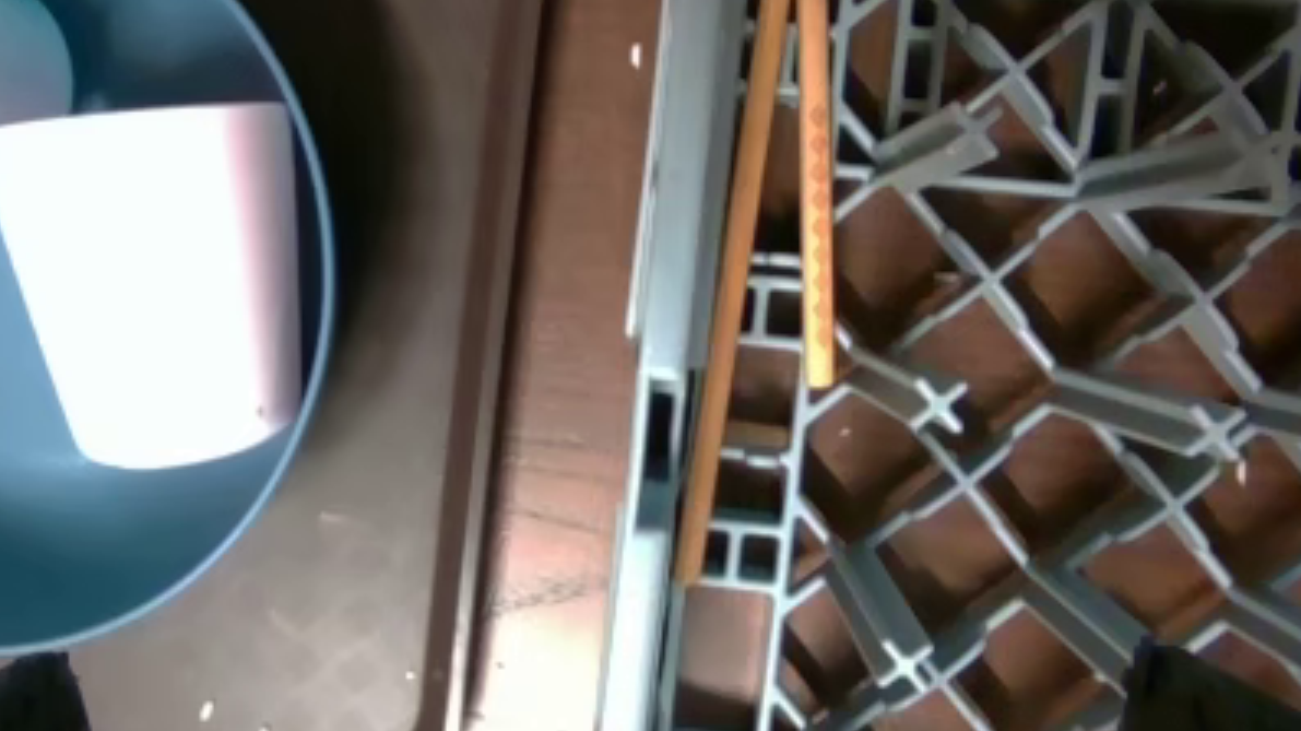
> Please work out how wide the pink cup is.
6.5 centimetres
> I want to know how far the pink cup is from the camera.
24.5 centimetres
